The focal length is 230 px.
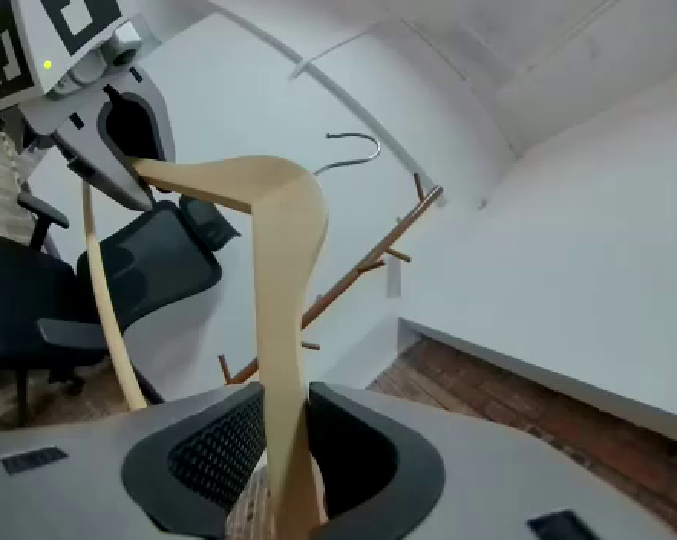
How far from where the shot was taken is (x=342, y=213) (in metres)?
1.228

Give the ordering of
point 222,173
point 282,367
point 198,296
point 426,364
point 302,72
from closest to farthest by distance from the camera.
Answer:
point 282,367 < point 222,173 < point 426,364 < point 198,296 < point 302,72

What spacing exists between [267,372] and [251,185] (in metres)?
0.106

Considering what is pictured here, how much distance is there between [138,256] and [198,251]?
0.255 metres

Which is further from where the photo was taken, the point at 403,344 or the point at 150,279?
the point at 403,344

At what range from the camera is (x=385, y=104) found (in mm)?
1241

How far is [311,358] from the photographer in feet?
3.445

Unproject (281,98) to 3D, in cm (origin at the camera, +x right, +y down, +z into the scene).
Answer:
(-30.8, -102.9, 116.2)

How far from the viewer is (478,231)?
46.36 inches

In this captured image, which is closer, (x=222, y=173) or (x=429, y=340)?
(x=222, y=173)

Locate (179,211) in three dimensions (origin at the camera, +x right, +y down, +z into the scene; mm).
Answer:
(-701, -266, 867)

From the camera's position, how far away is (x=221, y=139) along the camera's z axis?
1.081m

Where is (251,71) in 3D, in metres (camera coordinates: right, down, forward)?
(-0.495, -1.269, 1.121)

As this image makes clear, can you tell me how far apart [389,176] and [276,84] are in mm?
896

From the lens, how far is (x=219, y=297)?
3.511 feet

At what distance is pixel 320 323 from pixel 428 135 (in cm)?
127.8

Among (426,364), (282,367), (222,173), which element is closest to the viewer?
(282,367)

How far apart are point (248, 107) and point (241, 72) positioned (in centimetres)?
30.9

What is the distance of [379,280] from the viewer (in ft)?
4.099

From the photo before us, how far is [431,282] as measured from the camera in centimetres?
115.1

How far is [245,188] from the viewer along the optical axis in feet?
0.421

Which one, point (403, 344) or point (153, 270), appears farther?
point (403, 344)

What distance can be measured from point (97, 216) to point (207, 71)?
1.148m
